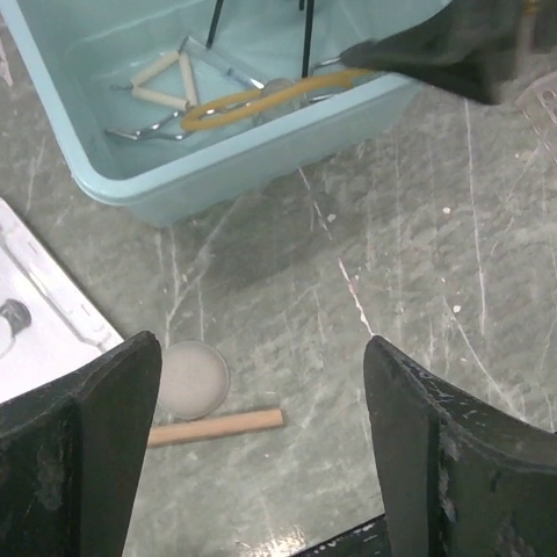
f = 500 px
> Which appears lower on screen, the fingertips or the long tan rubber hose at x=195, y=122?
The fingertips
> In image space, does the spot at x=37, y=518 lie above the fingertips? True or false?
False
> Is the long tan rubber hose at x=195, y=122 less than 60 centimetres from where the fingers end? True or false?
True
